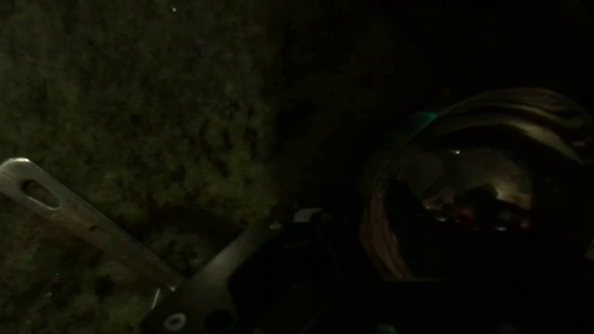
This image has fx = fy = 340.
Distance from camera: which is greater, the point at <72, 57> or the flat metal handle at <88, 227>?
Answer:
Of the two, the point at <72, 57> and the flat metal handle at <88, 227>, the farther is the flat metal handle at <88, 227>.
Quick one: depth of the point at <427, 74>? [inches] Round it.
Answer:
From the lens, the point at <427, 74> is about 7 inches away.
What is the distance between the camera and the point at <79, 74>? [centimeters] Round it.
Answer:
The point at <79, 74> appears at a camera distance of 16 centimeters.
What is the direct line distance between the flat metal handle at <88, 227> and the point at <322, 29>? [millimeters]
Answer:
Straight-line distance, the flat metal handle at <88, 227> to the point at <322, 29>: 159 millimeters.
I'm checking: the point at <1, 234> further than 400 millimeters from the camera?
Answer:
no
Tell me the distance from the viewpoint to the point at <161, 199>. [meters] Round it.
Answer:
Along the camera's viewing axis, the point at <161, 199> is 0.18 meters out.
